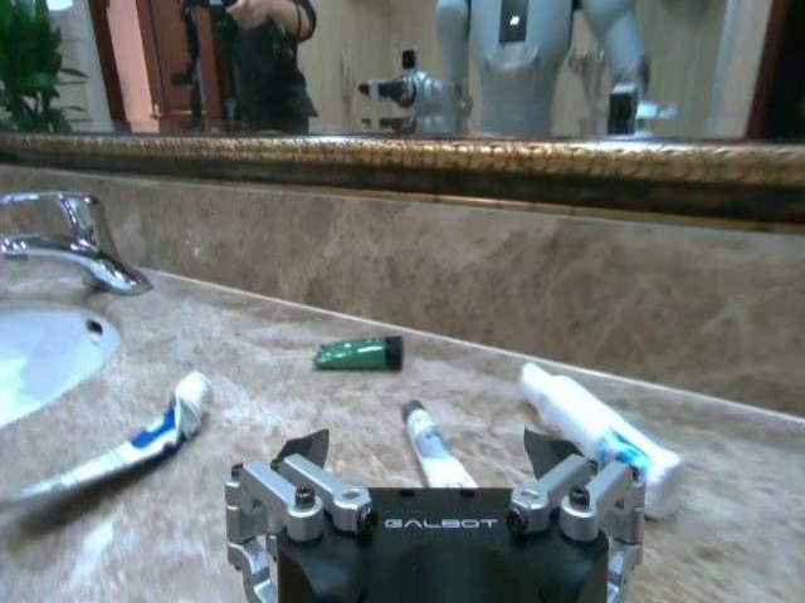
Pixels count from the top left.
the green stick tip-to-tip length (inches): 3.8
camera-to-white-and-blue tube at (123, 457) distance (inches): 12.7
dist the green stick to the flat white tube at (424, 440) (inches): 5.5
